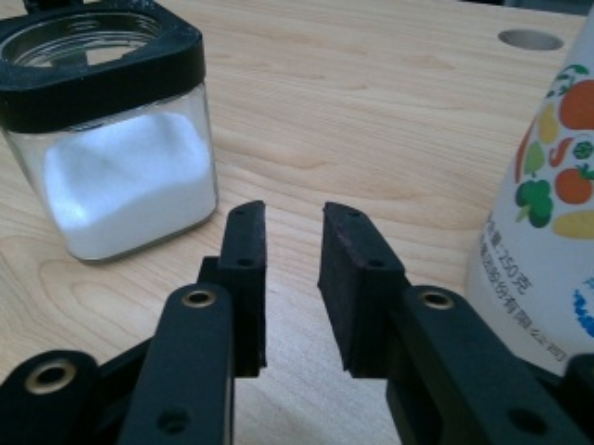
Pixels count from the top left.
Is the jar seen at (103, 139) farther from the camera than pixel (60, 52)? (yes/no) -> No.
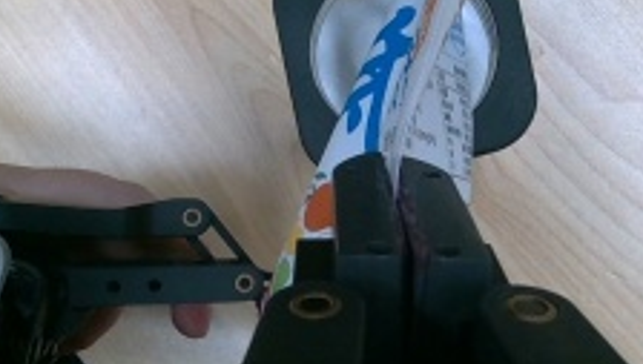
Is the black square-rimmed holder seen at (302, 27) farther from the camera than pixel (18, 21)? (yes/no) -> No.
